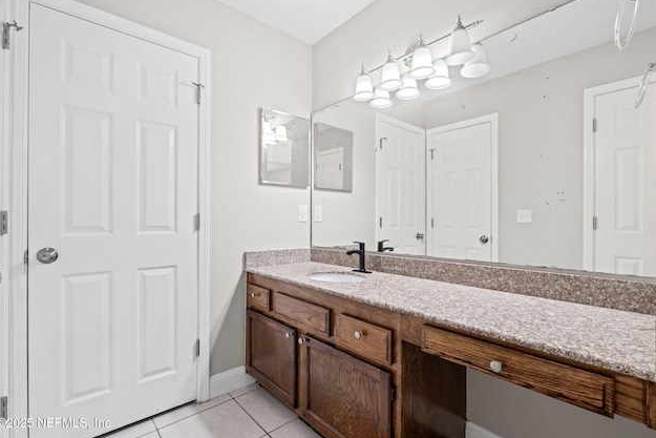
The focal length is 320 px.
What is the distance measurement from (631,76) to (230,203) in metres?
1.97

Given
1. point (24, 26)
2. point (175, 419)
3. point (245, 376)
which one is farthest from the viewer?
point (245, 376)

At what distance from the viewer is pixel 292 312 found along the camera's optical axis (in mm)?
1681

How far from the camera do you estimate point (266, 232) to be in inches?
87.6

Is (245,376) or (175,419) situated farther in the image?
(245,376)

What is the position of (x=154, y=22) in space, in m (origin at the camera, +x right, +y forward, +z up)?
(-0.95, 1.78, 1.07)

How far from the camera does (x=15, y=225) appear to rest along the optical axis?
55.1 inches

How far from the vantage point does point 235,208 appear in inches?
82.0

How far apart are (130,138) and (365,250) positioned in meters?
1.48

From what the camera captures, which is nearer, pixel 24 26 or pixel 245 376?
pixel 24 26

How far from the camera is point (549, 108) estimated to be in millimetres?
1311

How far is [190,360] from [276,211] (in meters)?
1.06

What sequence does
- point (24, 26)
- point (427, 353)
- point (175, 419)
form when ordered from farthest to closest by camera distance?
point (175, 419) → point (24, 26) → point (427, 353)

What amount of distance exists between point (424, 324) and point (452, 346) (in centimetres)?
11

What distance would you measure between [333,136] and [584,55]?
4.76ft

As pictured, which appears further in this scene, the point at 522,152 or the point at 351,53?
the point at 351,53

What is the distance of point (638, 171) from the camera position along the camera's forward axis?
111 cm

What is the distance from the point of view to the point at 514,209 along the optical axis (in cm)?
142

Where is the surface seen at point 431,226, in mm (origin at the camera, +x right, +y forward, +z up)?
(559, 1732, -40)

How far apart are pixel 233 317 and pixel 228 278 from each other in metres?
0.26

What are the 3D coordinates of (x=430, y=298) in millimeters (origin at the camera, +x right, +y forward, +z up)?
(405, 1268, -315)

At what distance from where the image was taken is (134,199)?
170 cm

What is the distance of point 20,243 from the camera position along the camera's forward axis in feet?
4.64
